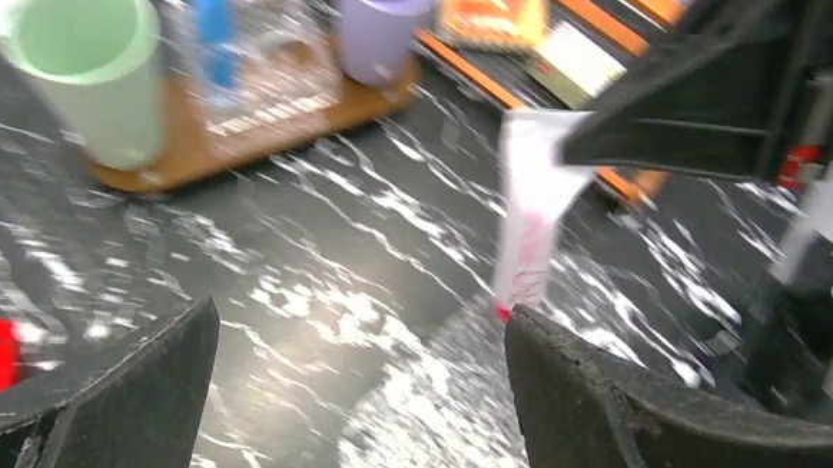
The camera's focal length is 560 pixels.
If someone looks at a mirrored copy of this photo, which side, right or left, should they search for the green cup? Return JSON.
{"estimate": "right"}
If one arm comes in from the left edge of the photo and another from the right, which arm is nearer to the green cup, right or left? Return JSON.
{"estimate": "left"}
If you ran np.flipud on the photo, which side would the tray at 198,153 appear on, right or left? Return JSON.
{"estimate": "left"}
